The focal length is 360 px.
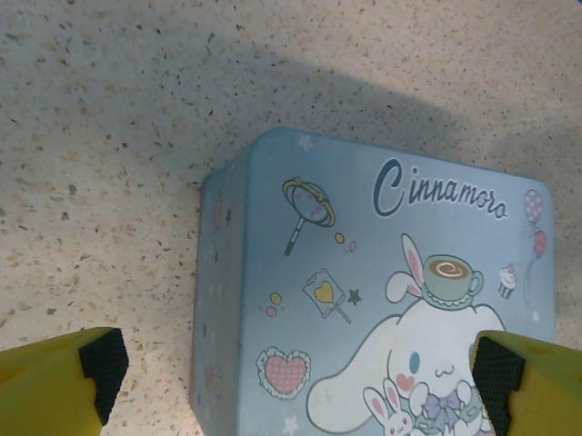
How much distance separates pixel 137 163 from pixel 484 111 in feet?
0.878

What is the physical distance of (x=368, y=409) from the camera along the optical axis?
12.5 cm

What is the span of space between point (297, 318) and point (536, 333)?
0.449ft

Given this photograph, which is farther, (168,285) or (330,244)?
(168,285)

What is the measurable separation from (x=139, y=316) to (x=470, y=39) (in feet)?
1.028

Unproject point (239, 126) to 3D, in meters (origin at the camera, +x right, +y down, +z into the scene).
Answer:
(-0.028, -0.049, 0.190)

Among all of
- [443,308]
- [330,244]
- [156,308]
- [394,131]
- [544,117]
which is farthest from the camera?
[544,117]

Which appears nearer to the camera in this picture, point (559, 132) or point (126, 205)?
point (126, 205)

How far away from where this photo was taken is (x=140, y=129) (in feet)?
0.547

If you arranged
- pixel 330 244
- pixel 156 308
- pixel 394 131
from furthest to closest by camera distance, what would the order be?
pixel 394 131 → pixel 156 308 → pixel 330 244

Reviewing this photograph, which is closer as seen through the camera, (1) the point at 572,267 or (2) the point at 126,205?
(2) the point at 126,205

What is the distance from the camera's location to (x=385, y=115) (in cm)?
23.7

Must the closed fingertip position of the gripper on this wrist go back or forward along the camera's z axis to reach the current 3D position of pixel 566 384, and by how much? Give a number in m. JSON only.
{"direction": "back", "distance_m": 0.030}

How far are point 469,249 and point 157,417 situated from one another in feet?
0.529

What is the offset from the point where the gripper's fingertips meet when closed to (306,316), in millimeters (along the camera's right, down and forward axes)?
(4, -2, 23)

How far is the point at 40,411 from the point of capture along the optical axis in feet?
0.214

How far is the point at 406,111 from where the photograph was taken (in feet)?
0.810

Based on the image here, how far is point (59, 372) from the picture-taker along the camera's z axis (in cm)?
7.0

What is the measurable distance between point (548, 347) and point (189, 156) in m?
0.158

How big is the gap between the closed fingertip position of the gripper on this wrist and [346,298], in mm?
36

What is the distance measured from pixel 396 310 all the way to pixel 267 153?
0.076 meters

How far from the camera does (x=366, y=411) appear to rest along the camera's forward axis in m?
0.125

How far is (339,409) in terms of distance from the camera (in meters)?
0.120

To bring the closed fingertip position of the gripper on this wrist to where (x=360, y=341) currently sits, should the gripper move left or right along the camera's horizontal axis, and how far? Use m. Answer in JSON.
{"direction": "right", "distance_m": 0.023}

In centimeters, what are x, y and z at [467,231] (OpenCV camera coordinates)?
(7.7, 0.6, 15.4)

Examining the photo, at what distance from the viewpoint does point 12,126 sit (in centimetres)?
14.4

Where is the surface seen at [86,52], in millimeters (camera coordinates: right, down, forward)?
(-92, -75, 158)
